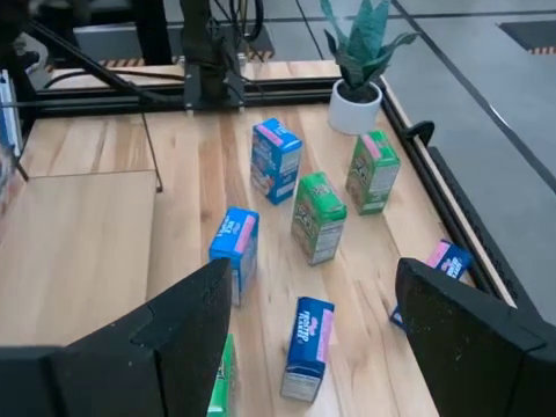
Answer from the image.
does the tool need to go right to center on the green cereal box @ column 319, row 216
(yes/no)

yes

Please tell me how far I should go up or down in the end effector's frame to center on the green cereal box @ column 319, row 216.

down by 12.3 centimeters

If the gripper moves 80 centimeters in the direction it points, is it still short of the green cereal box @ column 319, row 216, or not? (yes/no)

no

